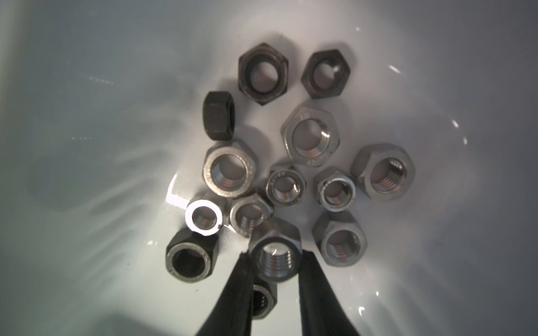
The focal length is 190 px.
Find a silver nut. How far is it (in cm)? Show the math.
Location: (385, 181)
Edge pixels: (361, 148), (405, 192)
Size in the image = sqrt((405 - 361)^2 + (192 - 148)^2) = 62 px
Physical size ≈ 3.0 cm
Distance = focal length * physical size / size in the image = 190 * 3.0 / 62 = 9.2 cm
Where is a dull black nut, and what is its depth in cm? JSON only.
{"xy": [219, 107], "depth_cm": 7.8}
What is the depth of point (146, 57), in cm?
8.6
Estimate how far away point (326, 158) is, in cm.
8.9
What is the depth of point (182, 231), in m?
0.103
